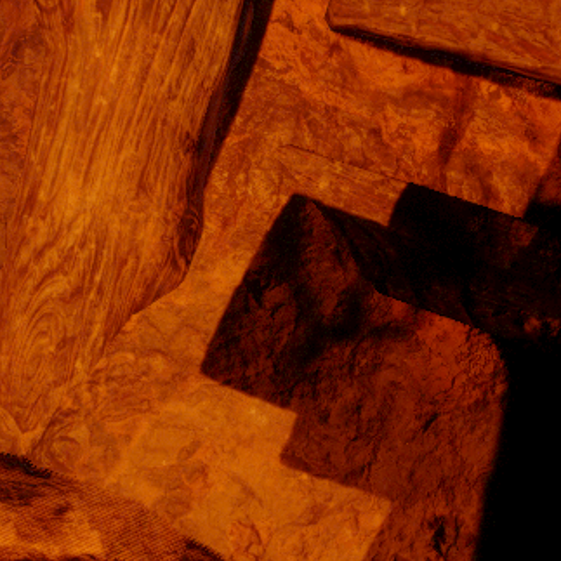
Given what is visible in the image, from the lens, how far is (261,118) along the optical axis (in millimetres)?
1336

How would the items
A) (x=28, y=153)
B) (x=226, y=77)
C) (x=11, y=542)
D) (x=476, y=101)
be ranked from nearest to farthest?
(x=11, y=542)
(x=28, y=153)
(x=226, y=77)
(x=476, y=101)

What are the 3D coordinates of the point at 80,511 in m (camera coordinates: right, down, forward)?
(-0.38, 0.44, 1.06)

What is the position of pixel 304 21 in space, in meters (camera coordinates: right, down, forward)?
(0.06, -0.60, 1.36)

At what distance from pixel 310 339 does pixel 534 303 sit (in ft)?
1.57

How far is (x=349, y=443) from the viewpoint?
1.22 m

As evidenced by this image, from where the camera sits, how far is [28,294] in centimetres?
116

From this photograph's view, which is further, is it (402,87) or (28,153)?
(402,87)

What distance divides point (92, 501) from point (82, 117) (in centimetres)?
75

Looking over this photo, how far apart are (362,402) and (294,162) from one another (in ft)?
1.88

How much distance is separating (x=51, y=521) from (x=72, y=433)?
0.21 meters

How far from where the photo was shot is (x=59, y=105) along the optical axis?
44.2 inches

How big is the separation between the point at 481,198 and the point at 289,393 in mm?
653

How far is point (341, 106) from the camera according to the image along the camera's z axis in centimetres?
134

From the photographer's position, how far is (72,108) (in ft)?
3.68

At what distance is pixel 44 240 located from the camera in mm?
1144

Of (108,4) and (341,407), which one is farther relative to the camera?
(341,407)

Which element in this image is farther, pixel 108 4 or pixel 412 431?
pixel 412 431

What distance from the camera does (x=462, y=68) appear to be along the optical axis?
133 centimetres

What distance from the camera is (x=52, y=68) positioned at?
1.13 metres

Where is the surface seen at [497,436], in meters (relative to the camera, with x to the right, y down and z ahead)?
(0.55, 0.40, 1.34)

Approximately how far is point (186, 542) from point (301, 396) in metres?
0.37

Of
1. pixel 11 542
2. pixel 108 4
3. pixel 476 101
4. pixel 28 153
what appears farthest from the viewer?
pixel 476 101
